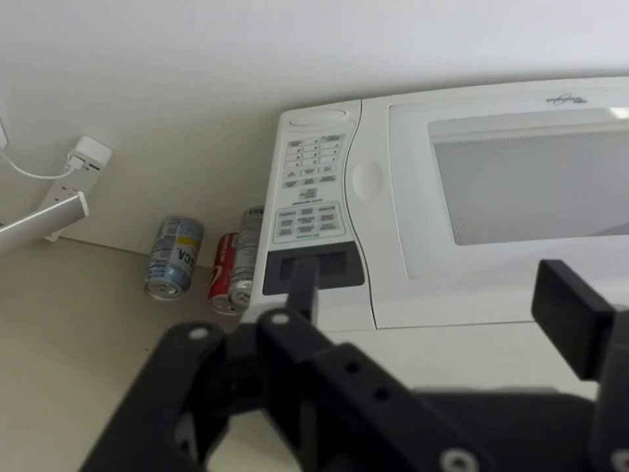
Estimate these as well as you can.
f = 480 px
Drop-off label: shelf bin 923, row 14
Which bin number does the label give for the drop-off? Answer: Bin 923
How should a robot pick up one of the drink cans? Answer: Grip it gently around its sides so the thin metal doesn't get crushed, and keep it upright in case it's open.
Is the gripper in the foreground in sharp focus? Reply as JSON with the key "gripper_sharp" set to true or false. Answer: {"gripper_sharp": false}
camera to the microwave door @ (383, 248) longer than camera to point (119, 123)? Answer: No
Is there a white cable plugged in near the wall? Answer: Yes, there is.
